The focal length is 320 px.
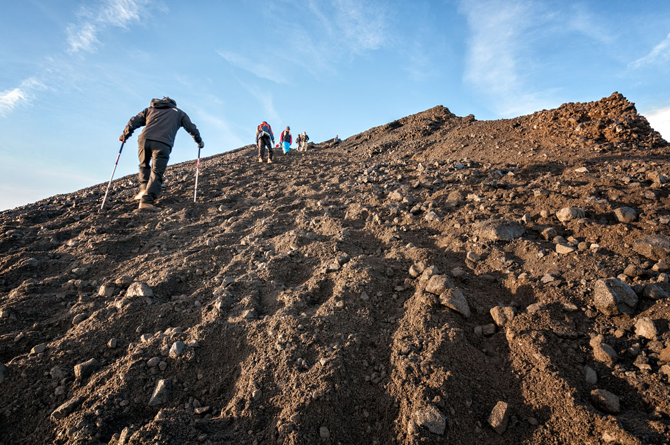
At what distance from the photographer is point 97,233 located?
19.2 ft

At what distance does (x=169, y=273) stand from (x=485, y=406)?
12.7 ft

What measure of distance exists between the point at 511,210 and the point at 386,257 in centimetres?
223

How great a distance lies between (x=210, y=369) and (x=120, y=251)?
353 centimetres

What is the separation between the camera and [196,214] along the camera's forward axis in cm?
680

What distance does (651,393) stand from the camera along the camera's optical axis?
226 cm

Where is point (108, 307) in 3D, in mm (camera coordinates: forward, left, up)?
(3664, 2600, -976)

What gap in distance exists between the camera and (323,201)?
657 centimetres

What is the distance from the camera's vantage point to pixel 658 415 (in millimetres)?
2125

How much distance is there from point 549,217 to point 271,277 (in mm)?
3964

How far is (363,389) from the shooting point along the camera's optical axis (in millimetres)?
2566

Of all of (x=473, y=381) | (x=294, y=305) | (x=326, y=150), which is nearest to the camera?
(x=473, y=381)

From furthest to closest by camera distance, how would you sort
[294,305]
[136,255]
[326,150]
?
1. [326,150]
2. [136,255]
3. [294,305]

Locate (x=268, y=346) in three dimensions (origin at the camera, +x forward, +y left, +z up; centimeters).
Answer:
(295, 62, -115)

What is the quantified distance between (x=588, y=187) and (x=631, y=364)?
136 inches

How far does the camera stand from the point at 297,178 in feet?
31.6

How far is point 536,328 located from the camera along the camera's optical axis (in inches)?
114

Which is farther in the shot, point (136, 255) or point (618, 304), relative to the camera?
point (136, 255)

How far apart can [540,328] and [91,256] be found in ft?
19.9

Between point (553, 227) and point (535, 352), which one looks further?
point (553, 227)

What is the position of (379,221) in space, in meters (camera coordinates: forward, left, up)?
(5.31, -0.74, 0.01)

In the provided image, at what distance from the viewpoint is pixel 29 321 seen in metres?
3.55

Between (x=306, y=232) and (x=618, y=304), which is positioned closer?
(x=618, y=304)
